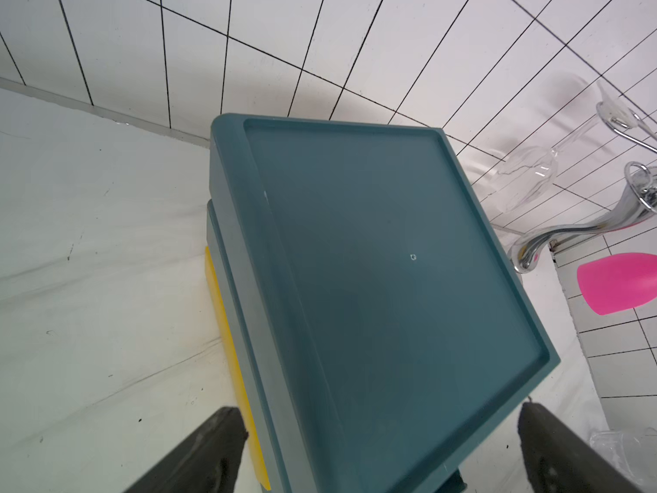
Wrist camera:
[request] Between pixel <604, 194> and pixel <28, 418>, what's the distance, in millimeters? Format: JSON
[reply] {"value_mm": 861}
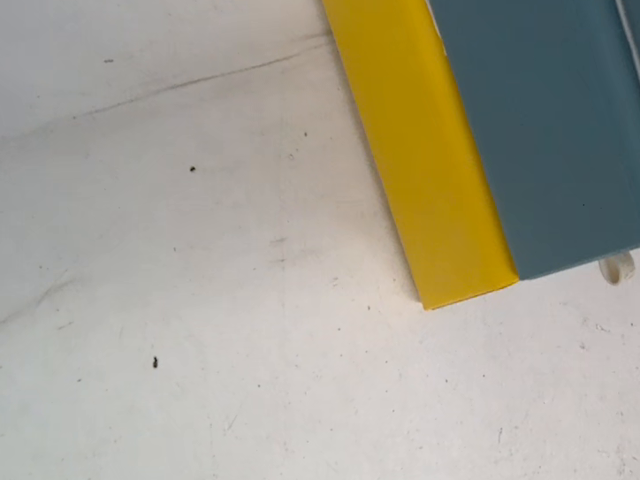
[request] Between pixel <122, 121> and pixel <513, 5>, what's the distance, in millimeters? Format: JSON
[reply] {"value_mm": 150}
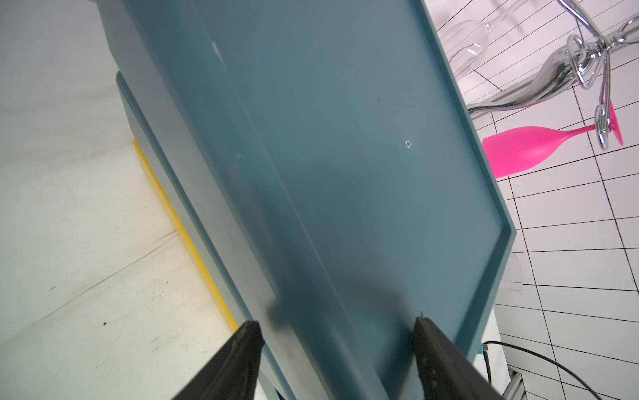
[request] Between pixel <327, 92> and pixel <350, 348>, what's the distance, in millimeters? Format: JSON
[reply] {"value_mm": 87}
